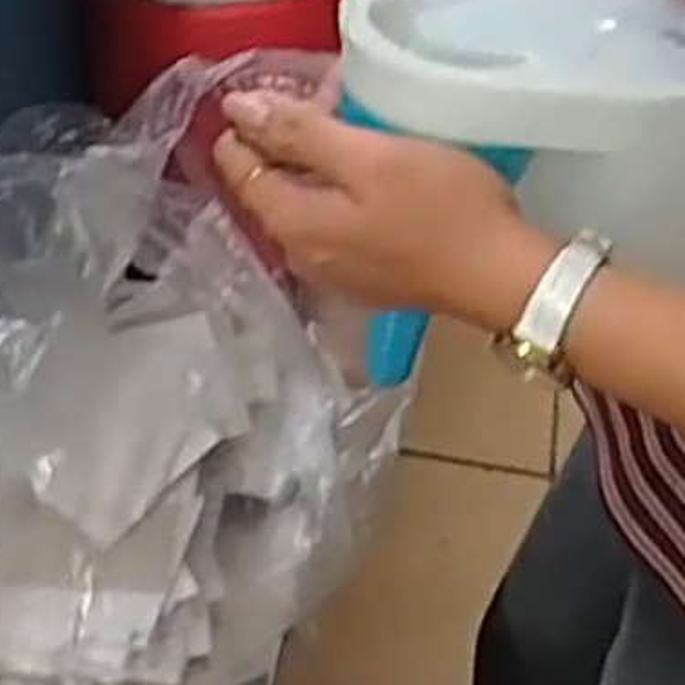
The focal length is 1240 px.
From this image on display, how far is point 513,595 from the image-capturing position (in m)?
0.92

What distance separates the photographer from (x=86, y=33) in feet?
2.05

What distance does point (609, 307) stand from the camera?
39.6cm

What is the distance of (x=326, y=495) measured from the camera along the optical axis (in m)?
0.54

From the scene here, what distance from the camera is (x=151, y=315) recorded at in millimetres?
549

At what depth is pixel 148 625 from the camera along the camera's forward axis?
0.48 meters

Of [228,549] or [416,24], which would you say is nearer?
[416,24]

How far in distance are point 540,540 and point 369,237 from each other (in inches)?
21.10

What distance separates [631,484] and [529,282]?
20.7cm

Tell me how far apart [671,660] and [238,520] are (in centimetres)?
22.2

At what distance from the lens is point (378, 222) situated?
0.40m

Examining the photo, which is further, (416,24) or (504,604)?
(504,604)

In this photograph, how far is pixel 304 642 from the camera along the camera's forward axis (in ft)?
5.18

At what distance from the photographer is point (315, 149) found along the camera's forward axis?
0.40 m

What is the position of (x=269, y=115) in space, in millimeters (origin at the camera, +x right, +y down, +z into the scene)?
(-24, -74, 407)

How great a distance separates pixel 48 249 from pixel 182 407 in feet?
0.36

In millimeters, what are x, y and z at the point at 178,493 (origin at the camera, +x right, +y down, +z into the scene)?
(-70, 65, 531)

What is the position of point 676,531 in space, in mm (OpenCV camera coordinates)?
(151, 85, 553)

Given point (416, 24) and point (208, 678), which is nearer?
point (416, 24)

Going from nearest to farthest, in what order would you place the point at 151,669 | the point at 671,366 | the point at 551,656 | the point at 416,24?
the point at 671,366 < the point at 416,24 < the point at 151,669 < the point at 551,656

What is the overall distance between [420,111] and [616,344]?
10.2 cm

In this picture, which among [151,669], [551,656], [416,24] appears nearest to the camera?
[416,24]

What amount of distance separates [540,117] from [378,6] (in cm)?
6.8
